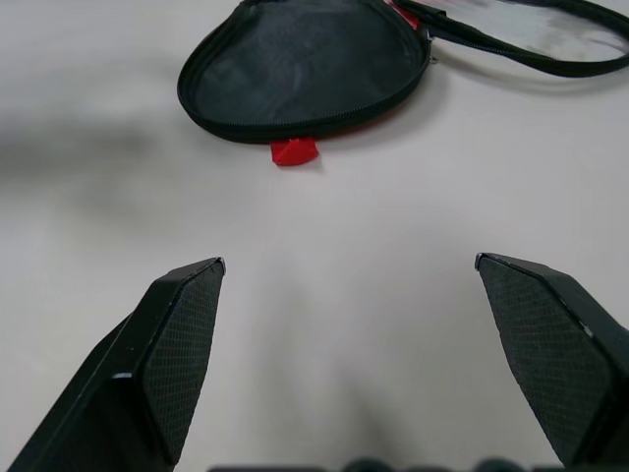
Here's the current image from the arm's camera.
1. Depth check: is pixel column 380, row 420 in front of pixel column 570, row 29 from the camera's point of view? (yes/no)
yes
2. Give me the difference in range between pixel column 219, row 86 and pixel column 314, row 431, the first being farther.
12.5 centimeters
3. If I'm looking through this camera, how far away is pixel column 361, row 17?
28.7 centimeters
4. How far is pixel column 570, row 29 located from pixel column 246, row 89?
25.3 centimeters
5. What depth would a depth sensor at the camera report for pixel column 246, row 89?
26.5 centimeters
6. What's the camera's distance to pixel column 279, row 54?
27.8 centimeters
